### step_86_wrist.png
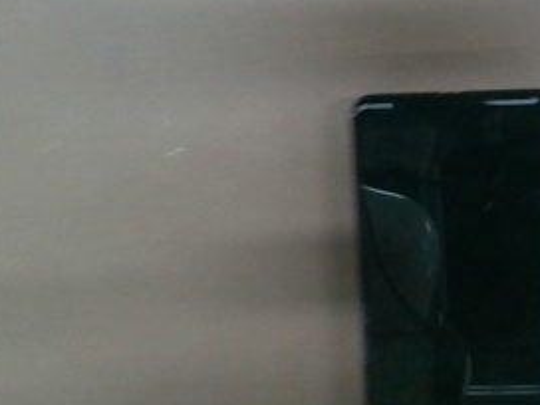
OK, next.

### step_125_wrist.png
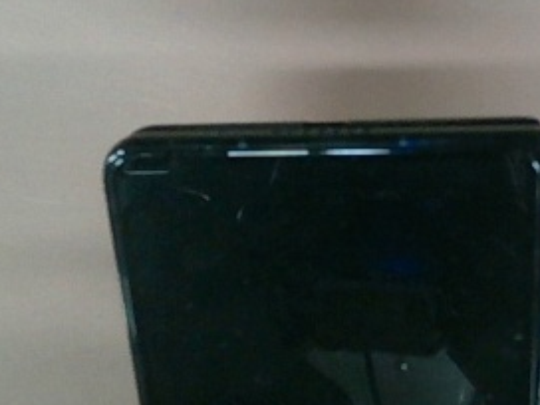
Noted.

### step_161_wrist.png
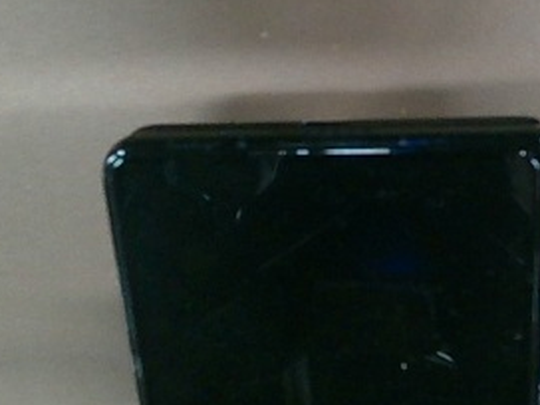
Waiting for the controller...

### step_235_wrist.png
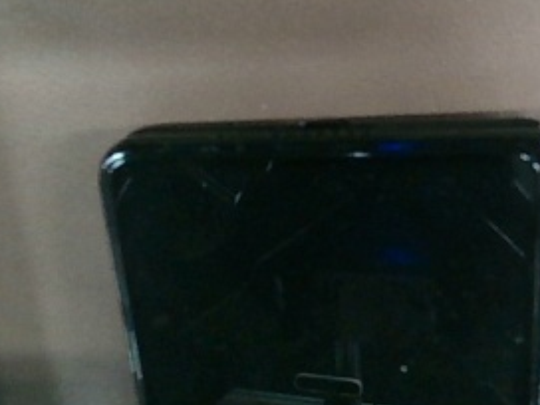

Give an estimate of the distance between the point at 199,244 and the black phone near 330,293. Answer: 2.3 cm
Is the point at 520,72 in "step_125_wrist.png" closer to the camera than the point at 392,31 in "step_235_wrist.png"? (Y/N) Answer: N
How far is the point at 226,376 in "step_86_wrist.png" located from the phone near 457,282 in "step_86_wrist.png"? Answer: 10.1 cm
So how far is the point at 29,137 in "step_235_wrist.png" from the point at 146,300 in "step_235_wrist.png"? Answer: 3.3 cm
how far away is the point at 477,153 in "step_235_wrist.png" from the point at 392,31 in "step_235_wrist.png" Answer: 2.4 cm
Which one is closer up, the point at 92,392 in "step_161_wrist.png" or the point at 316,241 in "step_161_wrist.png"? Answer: the point at 316,241 in "step_161_wrist.png"
